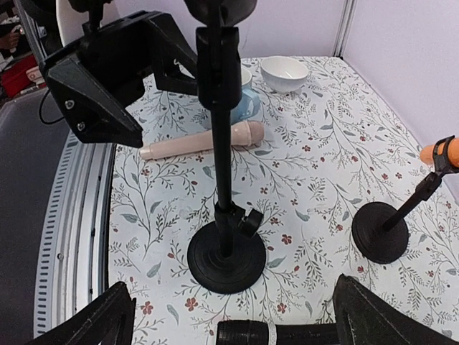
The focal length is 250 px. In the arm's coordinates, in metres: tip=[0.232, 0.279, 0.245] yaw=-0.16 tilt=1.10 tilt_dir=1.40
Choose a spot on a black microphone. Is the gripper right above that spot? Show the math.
Black microphone: pixel (241, 332)
Going straight down, the gripper lands at: (229, 321)
Offset right in the image ≈ 0.015 m
Offset up in the image ≈ -0.015 m
Image right, in the arm's axes = (cos(yaw), sin(yaw)) = (cos(-0.16), sin(-0.16)) = (0.987, -0.159)
Image up, in the arm's axes = (-sin(yaw), cos(yaw)) = (0.159, 0.987)
Move = offset right × image right + offset up × image up = 0.015 × (0.987, -0.159) + (-0.015) × (0.159, 0.987) = (0.012, -0.017) m
New position = tip + move = (0.232, 0.279) + (0.012, -0.017) = (0.244, 0.262) m
Distance to move = √(0.012² + (-0.017)²) = 0.021 m
Lined up (within 0.02 m)? 0.021 ≥ 0.02, so no
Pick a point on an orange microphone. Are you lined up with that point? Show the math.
Orange microphone: pixel (427, 152)
Going straight down, the gripper lands at: (229, 321)
Offset right in the image ≈ 0.288 m
Offset up in the image ≈ 0.170 m
Image right, in the arm's axes = (cos(yaw), sin(yaw)) = (cos(-0.16), sin(-0.16)) = (0.987, -0.159)
Image up, in the arm's axes = (-sin(yaw), cos(yaw)) = (0.159, 0.987)
Move = offset right × image right + offset up × image up = 0.288 × (0.987, -0.159) + 0.170 × (0.159, 0.987) = (0.311, 0.122) m
New position = tip + move = (0.232, 0.279) + (0.311, 0.122) = (0.543, 0.401) m
Distance to move = √(0.311² + 0.122²) = 0.334 m
Lined up (within 0.02 m)? 0.334 ≥ 0.02, so no
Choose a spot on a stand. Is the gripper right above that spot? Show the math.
Stand: pixel (380, 229)
Going straight down, the gripper lands at: (229, 321)
Offset right in the image ≈ 0.247 m
Offset up in the image ≈ 0.115 m
Image right, in the arm's axes = (cos(yaw), sin(yaw)) = (cos(-0.16), sin(-0.16)) = (0.987, -0.159)
Image up, in the arm's axes = (-sin(yaw), cos(yaw)) = (0.159, 0.987)
Move = offset right × image right + offset up × image up = 0.247 × (0.987, -0.159) + 0.115 × (0.159, 0.987) = (0.262, 0.074) m
New position = tip + move = (0.232, 0.279) + (0.262, 0.074) = (0.494, 0.353) m
Distance to move = √(0.262² + 0.074²) = 0.272 m
Lined up (within 0.02 m)? 0.272 ≥ 0.02, so no
